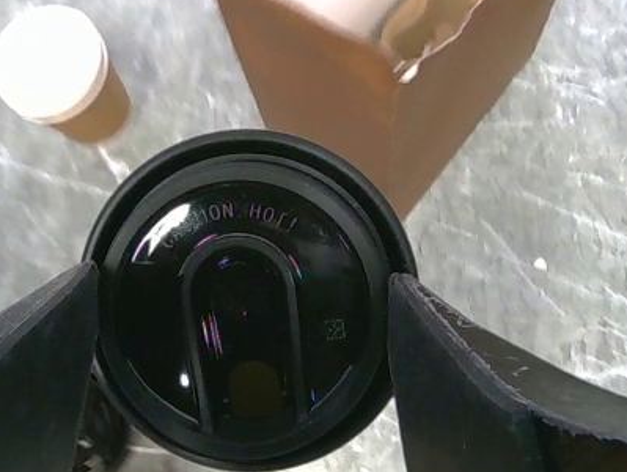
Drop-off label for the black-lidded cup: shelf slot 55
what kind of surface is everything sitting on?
A scratched, silvery metal-looking surface

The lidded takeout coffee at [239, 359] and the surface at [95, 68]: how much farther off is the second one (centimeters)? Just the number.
30.1

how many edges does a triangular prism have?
A triangular prism has nine edges.

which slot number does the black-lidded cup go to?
It goes to shelf slot 55.

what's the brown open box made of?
Cardboard, by the look of it

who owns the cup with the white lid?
Can't tell from the photo

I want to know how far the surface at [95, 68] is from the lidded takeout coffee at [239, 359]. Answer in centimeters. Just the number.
37.0

